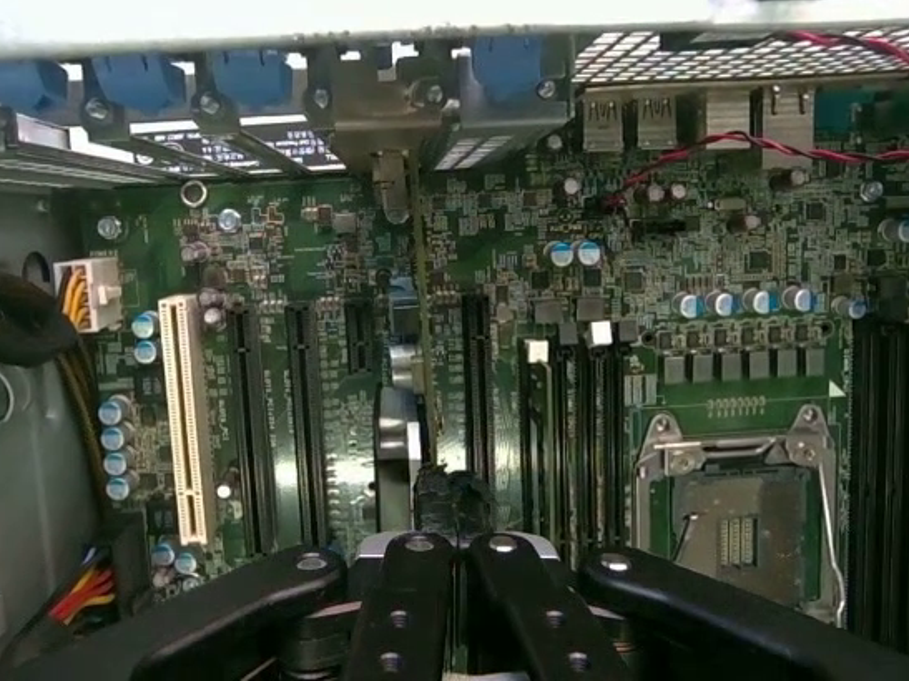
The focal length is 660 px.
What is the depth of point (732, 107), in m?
0.202
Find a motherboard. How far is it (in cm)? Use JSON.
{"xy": [610, 344], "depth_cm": 22.1}
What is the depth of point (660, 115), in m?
0.213
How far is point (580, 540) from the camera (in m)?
0.241
